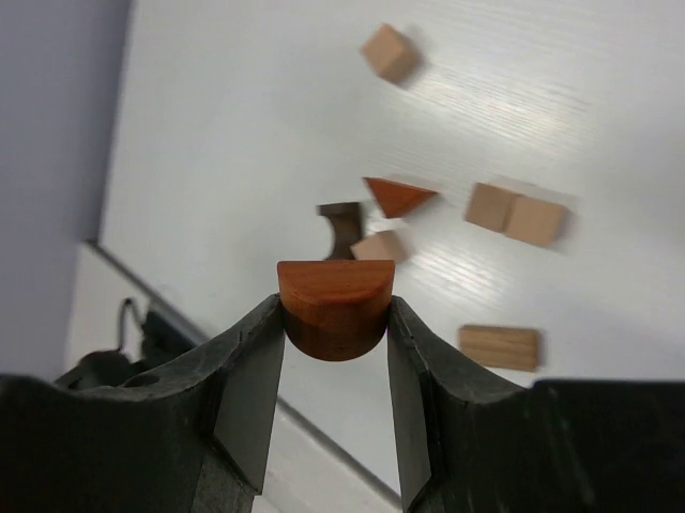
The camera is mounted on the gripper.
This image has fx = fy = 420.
Prompt: Would a gripper entering from the right border of the photo reach the tan block at pixel column 505, row 347 sooner than one entering from the left border?
A. no B. yes
Response: B.

Prompt: To keep the tan block at pixel column 505, row 347 from colliding with the tan cube at pixel column 391, row 56, which sideways direction in the image should it not be moved, right or left?
A. right B. left
Response: B.

